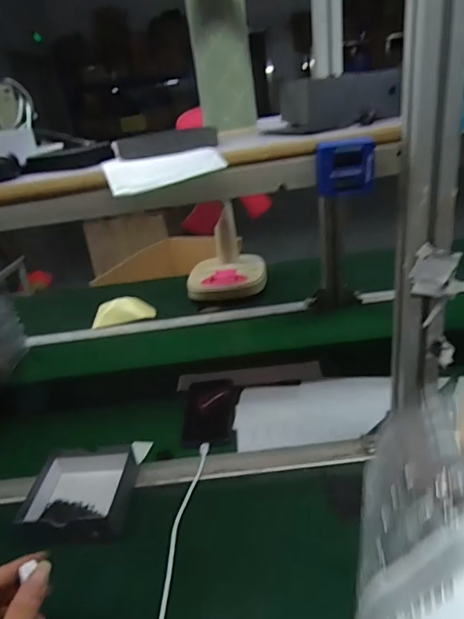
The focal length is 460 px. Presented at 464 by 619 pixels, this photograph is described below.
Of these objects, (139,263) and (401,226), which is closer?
(401,226)

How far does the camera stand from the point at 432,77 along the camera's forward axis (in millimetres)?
399

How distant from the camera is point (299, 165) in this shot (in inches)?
18.55

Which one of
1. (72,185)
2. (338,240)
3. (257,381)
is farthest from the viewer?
(338,240)

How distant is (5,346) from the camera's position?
36.40 inches

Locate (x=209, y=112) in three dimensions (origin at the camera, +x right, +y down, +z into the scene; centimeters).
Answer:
(-2.9, -25.4, 59.4)

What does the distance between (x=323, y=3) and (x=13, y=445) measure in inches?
36.09

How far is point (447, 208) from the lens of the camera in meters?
0.447

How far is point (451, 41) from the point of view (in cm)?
38.7

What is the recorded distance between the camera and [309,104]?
51.0 centimetres

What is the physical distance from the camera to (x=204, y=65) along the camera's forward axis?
0.572 meters

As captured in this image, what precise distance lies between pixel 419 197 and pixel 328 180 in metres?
0.089

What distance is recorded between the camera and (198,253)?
94.29 inches

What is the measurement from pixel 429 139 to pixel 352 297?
1.901 feet

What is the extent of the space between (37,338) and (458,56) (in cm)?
92.4

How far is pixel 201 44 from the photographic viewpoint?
0.561 m

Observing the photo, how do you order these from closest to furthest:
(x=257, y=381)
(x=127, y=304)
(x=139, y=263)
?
(x=257, y=381) < (x=127, y=304) < (x=139, y=263)

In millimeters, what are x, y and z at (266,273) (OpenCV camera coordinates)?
(82, -86, 1108)

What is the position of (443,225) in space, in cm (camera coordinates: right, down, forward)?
(20.8, -8.3, 45.3)

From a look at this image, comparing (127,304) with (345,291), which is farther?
(127,304)

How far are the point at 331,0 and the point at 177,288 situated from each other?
0.691 meters

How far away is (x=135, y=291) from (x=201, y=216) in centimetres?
26.8

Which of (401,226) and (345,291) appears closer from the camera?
(401,226)
